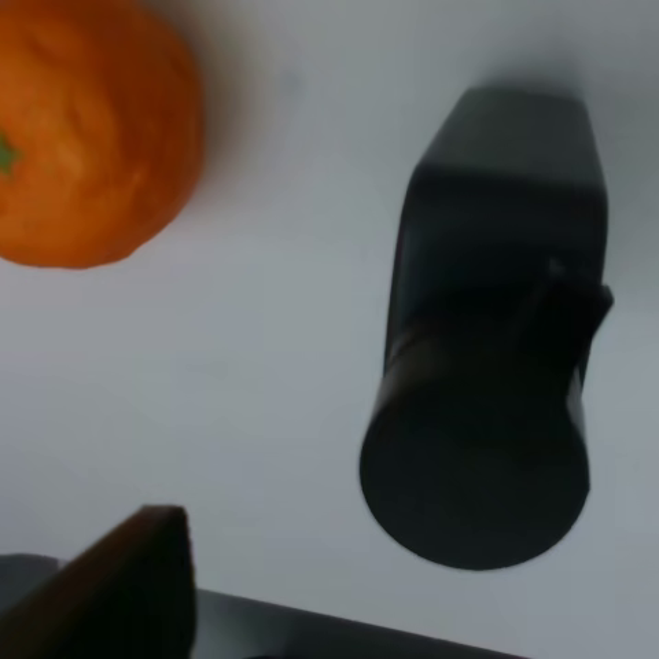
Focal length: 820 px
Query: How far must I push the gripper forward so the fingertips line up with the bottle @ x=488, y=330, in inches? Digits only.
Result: 0.5
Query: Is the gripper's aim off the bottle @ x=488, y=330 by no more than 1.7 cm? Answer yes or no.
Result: No
